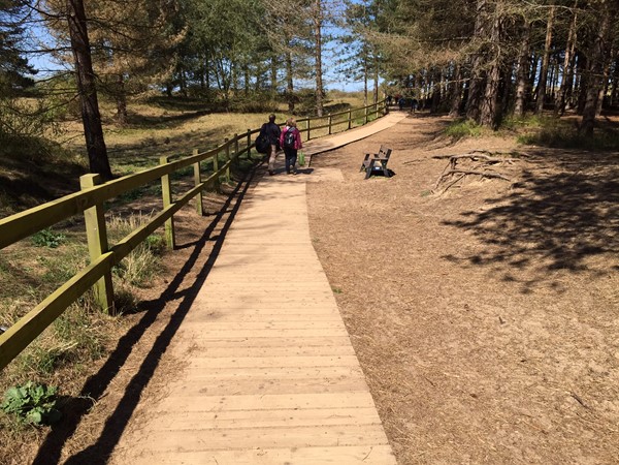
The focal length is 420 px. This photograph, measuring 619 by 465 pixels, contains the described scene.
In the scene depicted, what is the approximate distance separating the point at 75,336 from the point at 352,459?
2469mm

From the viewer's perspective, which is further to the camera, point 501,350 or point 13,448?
point 501,350

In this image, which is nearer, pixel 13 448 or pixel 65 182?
pixel 13 448

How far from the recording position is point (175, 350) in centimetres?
371

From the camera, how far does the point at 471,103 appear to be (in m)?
20.7

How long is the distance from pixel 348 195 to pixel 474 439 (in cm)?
895

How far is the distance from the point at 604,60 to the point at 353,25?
10.2m

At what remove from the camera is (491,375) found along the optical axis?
11.5 feet

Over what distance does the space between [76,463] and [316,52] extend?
31.2m

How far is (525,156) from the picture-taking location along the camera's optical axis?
1090 centimetres

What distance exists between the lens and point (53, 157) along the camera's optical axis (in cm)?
1370

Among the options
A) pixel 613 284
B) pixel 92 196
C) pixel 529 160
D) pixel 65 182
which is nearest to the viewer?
pixel 92 196

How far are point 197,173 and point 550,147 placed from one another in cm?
1114

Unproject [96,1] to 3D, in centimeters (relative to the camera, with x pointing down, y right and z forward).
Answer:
(-712, -658, 1288)

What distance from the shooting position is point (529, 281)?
5.15m

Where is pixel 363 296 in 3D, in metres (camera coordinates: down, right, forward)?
(0.79, 0.68, 5.21)

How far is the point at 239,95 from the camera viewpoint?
140 feet

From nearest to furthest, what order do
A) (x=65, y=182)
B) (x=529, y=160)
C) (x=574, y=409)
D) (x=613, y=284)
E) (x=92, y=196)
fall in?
1. (x=574, y=409)
2. (x=92, y=196)
3. (x=613, y=284)
4. (x=529, y=160)
5. (x=65, y=182)

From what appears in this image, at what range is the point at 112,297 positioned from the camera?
413 centimetres

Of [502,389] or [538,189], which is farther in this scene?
[538,189]

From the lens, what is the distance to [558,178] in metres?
8.74

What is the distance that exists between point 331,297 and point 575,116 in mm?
27819

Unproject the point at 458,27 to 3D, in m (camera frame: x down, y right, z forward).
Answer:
(-9.54, 6.94, 19.41)
